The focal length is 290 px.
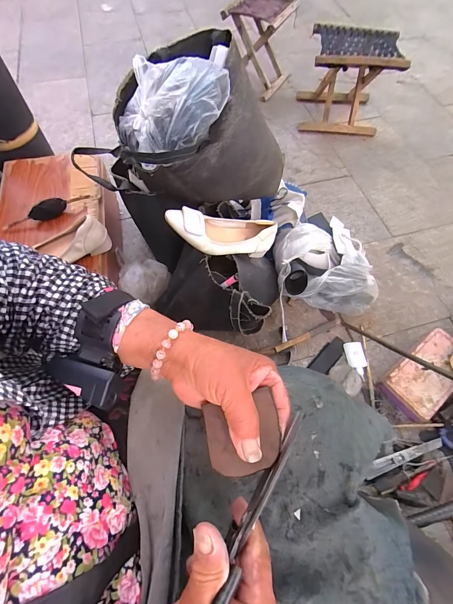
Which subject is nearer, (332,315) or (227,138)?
(227,138)

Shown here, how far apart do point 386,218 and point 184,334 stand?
0.90 meters

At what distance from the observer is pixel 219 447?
0.23 metres

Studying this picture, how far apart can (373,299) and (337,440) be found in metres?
0.56

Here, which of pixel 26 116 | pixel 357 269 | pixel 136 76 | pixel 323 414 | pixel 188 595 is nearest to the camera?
pixel 188 595

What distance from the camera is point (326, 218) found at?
912 millimetres

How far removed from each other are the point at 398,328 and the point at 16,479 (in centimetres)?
82.5

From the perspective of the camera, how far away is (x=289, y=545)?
0.26 metres

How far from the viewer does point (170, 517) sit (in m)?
0.25

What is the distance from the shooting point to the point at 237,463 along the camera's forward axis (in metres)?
0.23

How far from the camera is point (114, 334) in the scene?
0.25 m

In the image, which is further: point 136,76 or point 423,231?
point 423,231

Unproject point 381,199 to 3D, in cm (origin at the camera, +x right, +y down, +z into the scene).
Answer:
(49.9, -33.0, 93.7)

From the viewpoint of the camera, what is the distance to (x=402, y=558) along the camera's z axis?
26.4 centimetres

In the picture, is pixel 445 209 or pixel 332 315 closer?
pixel 332 315

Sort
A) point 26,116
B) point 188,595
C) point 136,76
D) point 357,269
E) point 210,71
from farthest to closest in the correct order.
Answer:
point 26,116, point 357,269, point 136,76, point 210,71, point 188,595

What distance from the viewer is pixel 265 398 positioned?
0.24m

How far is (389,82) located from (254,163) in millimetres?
974

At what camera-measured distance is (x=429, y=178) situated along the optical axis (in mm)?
962

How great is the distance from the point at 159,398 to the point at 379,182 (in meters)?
1.00

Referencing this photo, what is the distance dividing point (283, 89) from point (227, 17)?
11.92 inches

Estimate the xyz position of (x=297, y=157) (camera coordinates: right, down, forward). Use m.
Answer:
(0.249, -0.511, 1.027)

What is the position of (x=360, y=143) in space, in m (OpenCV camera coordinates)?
(0.478, -0.563, 1.034)
